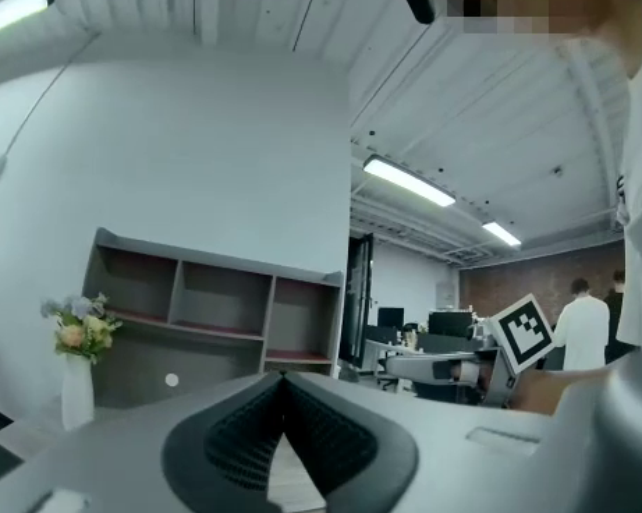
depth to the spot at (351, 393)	8.2 centimetres.
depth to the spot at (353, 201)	288.4 centimetres.
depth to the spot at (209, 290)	66.8 centimetres.
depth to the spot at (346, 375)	327.6 centimetres.
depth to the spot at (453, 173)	229.7 centimetres.
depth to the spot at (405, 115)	166.3 centimetres.
